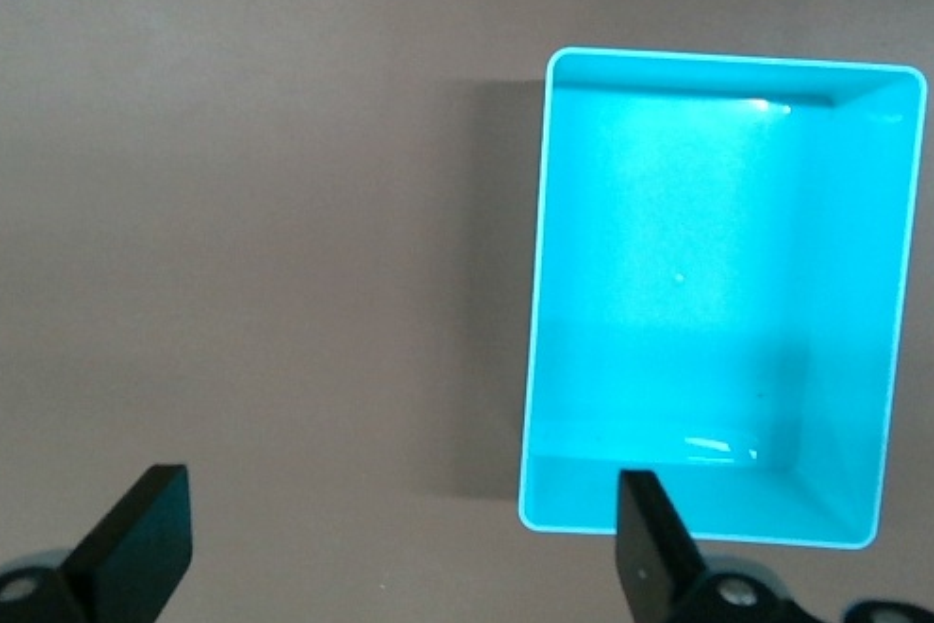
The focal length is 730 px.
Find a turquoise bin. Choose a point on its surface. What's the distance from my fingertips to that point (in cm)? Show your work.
Where the fingertips would meet: pixel (410, 486), depth ≈ 16.4 cm
Turquoise bin: pixel (729, 197), depth ≈ 56.5 cm
Forward = object depth − fingertip depth = 56.5 − 16.4 = 40.1 cm
Right of the fingertips ≈ 22.0 cm
Down from the fingertips ≈ -7.7 cm
Total distance = √(forward² + right² + down²) = √(40.1² + 22.0² + (-7.7)²) = 46.4 cm
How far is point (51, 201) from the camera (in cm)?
58.1
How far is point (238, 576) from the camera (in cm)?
60.6
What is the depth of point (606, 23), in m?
0.56
